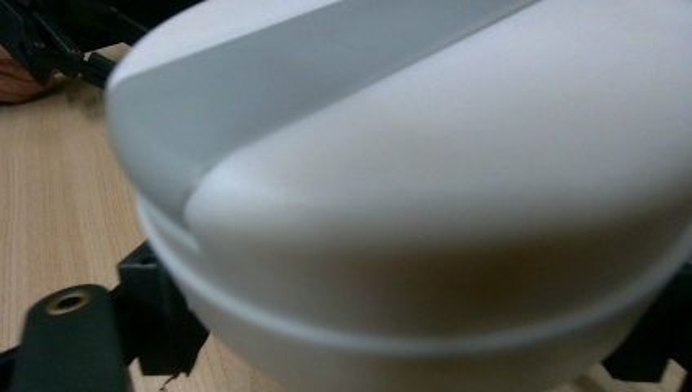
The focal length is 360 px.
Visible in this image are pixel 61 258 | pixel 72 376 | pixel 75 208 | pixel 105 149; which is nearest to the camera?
pixel 72 376

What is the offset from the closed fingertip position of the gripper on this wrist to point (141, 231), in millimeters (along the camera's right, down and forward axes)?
(-117, 12, 74)

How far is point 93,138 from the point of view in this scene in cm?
26.0

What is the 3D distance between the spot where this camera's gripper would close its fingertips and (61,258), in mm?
169

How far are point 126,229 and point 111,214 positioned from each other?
0.062 feet

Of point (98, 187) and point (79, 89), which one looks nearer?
point (98, 187)

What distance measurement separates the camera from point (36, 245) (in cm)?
18.7

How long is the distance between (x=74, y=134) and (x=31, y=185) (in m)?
0.057

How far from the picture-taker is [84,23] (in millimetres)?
312

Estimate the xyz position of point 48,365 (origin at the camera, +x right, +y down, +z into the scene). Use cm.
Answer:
(-4.2, 2.4, 4.9)

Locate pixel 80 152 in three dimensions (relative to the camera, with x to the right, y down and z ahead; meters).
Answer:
(-0.186, -0.030, 0.248)

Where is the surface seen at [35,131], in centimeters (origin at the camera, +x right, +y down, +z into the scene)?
(-24.4, -5.0, 27.7)

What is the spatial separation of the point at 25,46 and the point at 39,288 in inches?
7.49

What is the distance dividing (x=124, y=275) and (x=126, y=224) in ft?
0.495

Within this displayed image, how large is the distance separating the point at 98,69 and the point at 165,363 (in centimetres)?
28.1

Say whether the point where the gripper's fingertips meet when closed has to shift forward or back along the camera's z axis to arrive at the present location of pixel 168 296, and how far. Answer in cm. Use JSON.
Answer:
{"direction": "back", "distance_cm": 4.8}

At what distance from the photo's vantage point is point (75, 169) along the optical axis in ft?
0.769

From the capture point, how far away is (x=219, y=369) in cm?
13.0

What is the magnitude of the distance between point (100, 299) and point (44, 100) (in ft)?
1.168

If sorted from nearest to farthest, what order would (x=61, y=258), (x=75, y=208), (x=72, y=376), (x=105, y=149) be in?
(x=72, y=376), (x=61, y=258), (x=75, y=208), (x=105, y=149)

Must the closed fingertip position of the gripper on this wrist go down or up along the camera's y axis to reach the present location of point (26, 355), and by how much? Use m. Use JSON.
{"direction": "down", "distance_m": 0.016}

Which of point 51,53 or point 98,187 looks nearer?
point 98,187

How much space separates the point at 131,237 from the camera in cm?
18.4

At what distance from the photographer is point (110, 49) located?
0.377m

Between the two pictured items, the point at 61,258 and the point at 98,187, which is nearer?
the point at 61,258

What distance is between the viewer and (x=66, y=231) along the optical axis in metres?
0.193

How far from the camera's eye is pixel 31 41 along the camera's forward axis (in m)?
0.247
